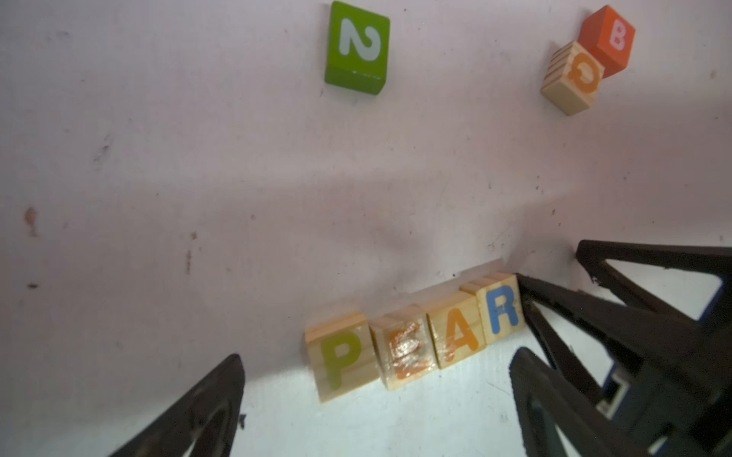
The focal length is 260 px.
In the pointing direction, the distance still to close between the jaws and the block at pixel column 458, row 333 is 3 centimeters.
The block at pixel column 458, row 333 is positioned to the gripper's right.
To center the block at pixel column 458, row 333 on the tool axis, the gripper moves 5 centimeters right and 2 centimeters down.
